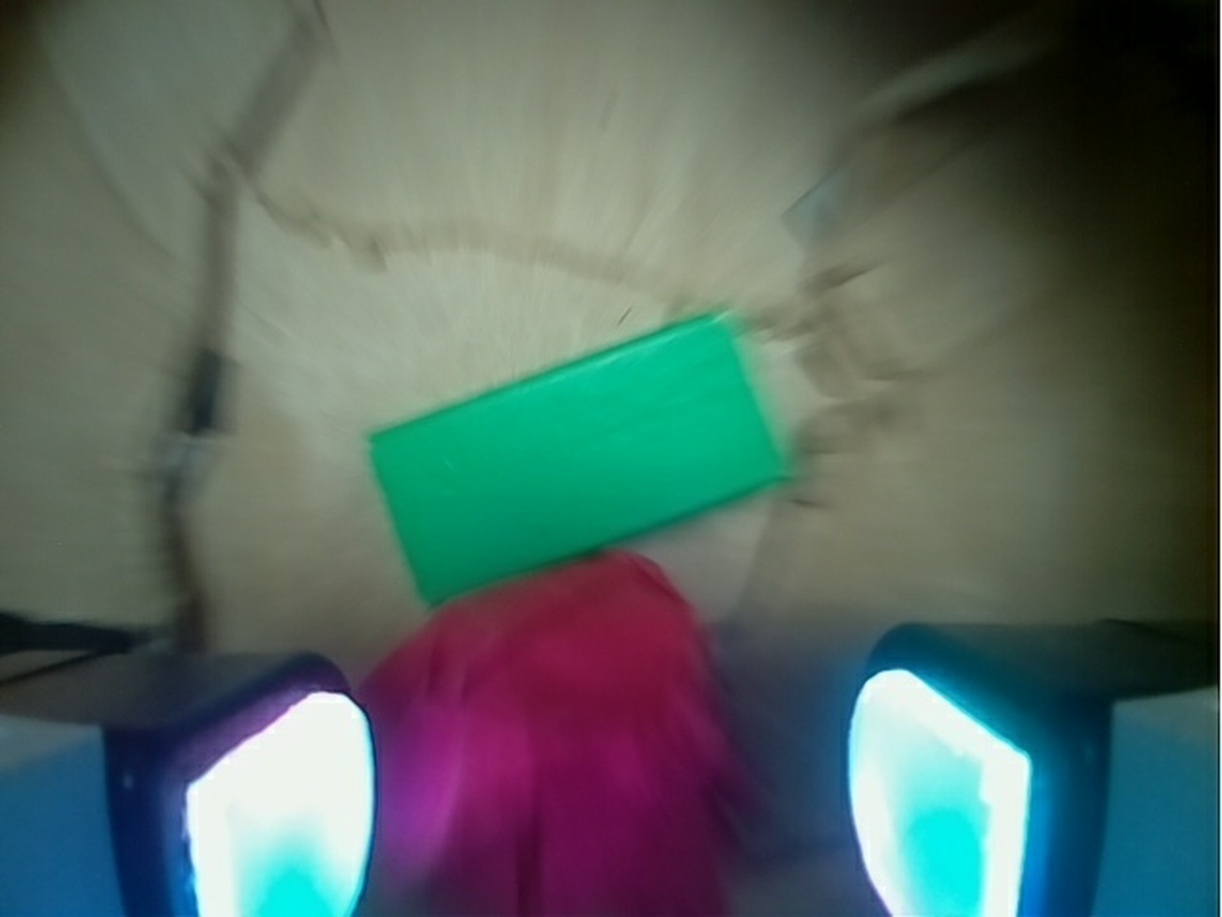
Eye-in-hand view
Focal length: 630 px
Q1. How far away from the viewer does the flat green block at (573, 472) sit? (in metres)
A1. Roughly 0.099 metres from the viewpoint.

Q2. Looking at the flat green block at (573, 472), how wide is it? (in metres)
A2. About 0.029 metres across.

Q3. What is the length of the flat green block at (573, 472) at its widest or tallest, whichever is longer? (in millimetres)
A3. Maybe 62 millimetres.

